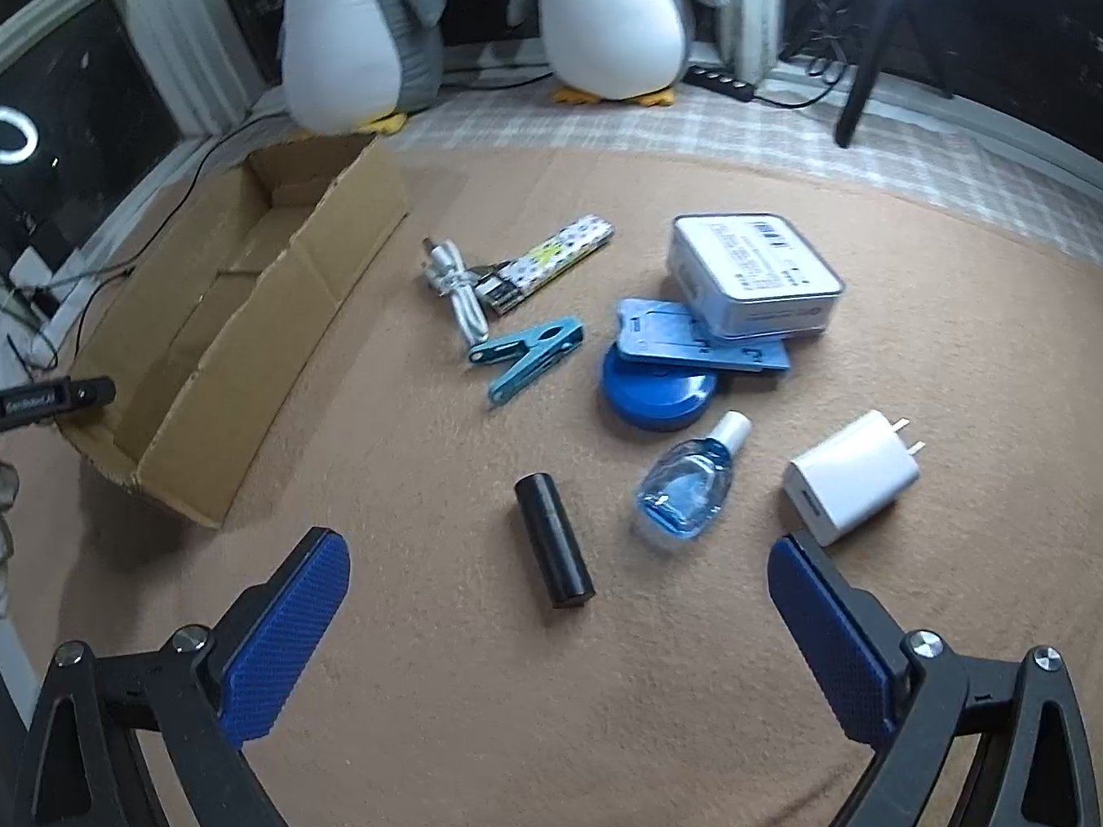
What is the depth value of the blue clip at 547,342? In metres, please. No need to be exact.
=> Approx. 0.23 m
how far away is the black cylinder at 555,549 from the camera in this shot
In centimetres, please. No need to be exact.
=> Approx. 18 cm
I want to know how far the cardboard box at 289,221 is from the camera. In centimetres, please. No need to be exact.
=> Approx. 35 cm
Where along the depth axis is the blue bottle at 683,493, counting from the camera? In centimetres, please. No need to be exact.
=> Approx. 19 cm
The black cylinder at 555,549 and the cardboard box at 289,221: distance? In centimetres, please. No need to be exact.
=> Approx. 34 cm
